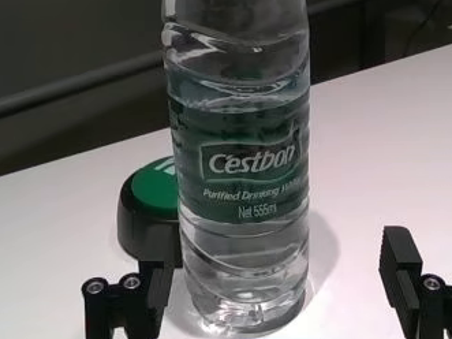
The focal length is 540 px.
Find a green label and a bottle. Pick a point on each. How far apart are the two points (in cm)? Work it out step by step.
Green label: pixel (241, 161), depth ≈ 21.6 cm
Bottle: pixel (234, 0), depth ≈ 19.6 cm
Difference in the image plane ≈ 6.1 cm
Depth difference = 21.6 - 19.6 = 2.0 cm
Total distance = sqrt(difference in the image plane^2 + depth difference^2) = sqrt(6.1^2 + 2.0^2) = 6.4 cm
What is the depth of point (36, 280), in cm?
29.5
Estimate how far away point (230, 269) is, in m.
0.238
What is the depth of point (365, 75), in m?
0.570
